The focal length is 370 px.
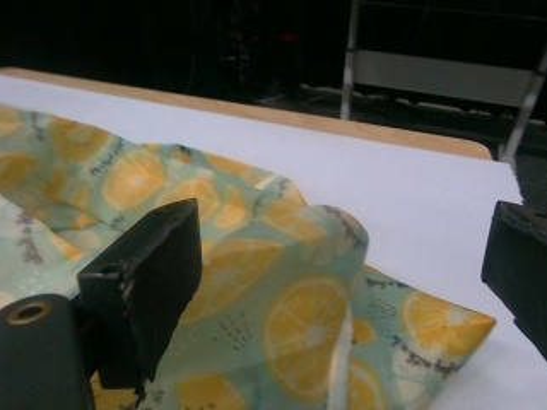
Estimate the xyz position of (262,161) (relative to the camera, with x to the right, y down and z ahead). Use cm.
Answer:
(-1.0, -4.4, 38.1)

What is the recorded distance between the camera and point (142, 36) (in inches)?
59.74

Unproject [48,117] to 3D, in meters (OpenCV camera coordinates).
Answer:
(-0.159, -0.063, 0.277)

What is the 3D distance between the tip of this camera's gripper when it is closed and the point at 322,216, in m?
0.049

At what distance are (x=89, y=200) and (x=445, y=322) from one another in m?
0.264

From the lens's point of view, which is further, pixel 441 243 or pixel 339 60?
pixel 339 60

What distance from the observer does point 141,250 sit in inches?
2.90

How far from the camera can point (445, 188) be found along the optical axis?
0.334 meters

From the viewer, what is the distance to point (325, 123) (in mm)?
489

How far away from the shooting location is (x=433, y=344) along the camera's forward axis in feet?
0.538

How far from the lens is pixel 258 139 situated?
419 millimetres

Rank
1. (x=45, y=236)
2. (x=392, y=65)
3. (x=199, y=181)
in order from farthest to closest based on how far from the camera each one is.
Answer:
(x=392, y=65) → (x=199, y=181) → (x=45, y=236)

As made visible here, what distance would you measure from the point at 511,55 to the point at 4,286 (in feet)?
5.701

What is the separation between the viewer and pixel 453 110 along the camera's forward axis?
197.5 cm

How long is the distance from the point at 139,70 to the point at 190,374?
1.660 m

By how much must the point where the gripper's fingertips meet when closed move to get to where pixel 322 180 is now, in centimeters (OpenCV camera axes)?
(2.8, -3.2, 23.9)

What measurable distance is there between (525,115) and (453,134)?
0.380 m

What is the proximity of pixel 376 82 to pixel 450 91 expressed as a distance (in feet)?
1.051

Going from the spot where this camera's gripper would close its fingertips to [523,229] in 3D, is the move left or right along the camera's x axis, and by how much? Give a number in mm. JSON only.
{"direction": "right", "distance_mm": 37}

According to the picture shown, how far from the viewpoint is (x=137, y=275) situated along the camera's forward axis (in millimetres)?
70

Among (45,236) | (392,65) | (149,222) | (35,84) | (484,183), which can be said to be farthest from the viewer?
(392,65)

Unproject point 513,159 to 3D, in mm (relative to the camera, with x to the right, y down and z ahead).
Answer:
(1064, -201, 1553)

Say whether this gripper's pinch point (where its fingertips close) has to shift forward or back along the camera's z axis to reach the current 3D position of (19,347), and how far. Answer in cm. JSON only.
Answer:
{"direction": "back", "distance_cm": 5.5}

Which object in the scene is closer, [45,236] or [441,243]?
[45,236]

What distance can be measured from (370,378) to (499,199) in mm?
238

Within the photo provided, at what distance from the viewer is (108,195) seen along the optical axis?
295mm

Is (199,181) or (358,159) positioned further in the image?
(358,159)
